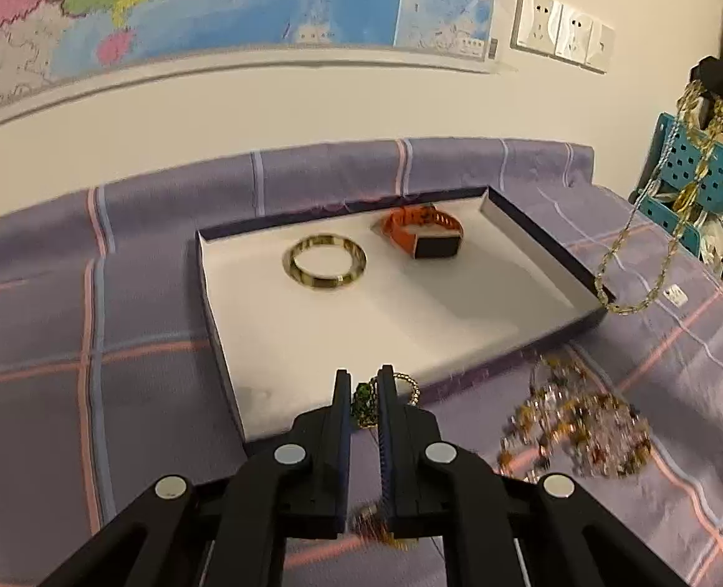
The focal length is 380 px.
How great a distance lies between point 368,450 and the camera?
20.0cm

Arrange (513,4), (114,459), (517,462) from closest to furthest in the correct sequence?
(114,459), (517,462), (513,4)

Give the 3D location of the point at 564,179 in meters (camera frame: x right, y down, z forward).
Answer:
(0.350, -0.194, 0.568)

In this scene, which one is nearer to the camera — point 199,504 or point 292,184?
point 199,504

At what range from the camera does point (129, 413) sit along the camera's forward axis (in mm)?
191

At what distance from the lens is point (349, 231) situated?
13.38 inches

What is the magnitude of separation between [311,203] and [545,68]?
0.398 m

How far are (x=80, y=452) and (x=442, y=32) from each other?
1.653 ft

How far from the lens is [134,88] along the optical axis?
26.7 centimetres

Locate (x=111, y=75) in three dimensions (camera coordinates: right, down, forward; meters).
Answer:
(-0.225, -0.195, 0.247)

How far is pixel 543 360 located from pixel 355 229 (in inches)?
7.73

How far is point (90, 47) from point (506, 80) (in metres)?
0.491

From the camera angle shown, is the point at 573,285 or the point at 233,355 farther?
the point at 573,285

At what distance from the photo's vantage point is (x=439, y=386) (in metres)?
0.206

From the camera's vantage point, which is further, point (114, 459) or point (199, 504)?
point (114, 459)

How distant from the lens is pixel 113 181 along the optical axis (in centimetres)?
30.8

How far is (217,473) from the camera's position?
0.580 feet

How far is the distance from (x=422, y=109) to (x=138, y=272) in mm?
358

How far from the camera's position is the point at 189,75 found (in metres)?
0.285

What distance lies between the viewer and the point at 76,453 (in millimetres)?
163

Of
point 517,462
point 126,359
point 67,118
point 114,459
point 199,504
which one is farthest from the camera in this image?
point 67,118

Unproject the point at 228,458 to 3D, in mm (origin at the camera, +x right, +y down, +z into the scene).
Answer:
(-72, 90, 185)

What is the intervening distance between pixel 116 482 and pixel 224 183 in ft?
0.941
